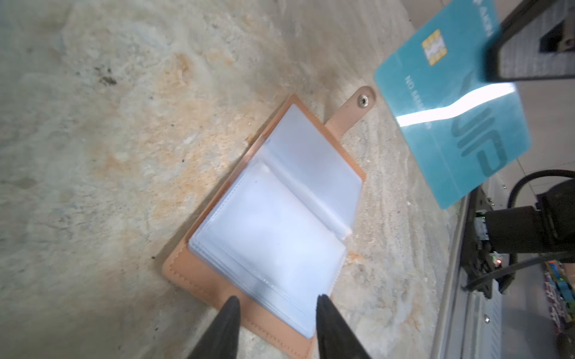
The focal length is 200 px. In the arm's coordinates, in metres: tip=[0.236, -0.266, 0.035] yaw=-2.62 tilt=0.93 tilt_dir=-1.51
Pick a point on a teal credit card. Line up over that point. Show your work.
Teal credit card: at (460, 117)
Where the gripper would land: (253, 300)
Offset right in the picture ~ 0.073 m
Offset up in the picture ~ 0.084 m
Picture right, in the arm's axes = (cos(yaw), sin(yaw)) = (cos(-2.62), sin(-2.62)) = (-0.867, -0.498)
Picture up, in the arm's axes = (-sin(yaw), cos(yaw)) = (0.498, -0.867)
Move = offset right * picture right + offset up * picture up = 0.073 * (-0.867, -0.498) + 0.084 * (0.498, -0.867) = (-0.021, -0.109) m
Target = tip + move = (0.236, -0.266) + (-0.021, -0.109) = (0.215, -0.375) m
Distance to move = sqrt((-0.021)**2 + (-0.109)**2) = 0.111 m
Lined up already (within 0.02 m)? 0.111 >= 0.02, so no
